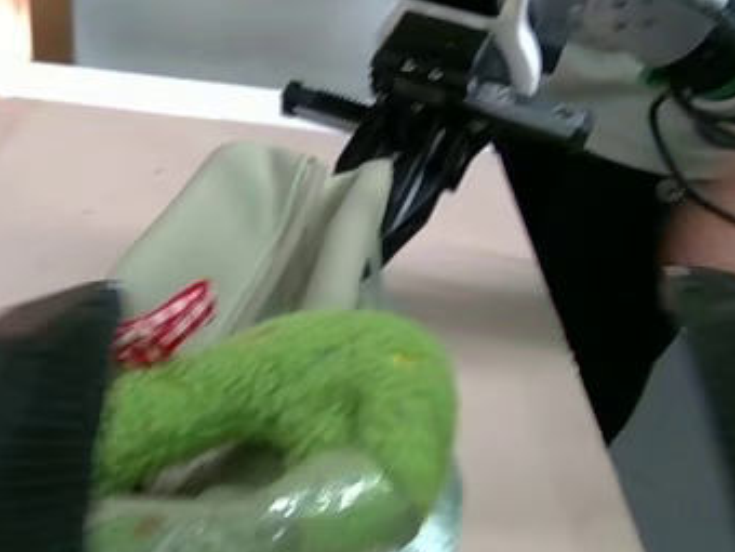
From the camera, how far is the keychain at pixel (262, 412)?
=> It's 0.127 metres away.
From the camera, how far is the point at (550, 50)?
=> It's 0.378 metres away.
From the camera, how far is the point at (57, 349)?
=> It's 0.080 metres away.
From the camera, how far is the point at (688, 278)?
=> It's 0.100 metres away.
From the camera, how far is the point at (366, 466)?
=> It's 0.117 metres away.
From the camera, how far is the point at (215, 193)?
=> It's 0.233 metres away.
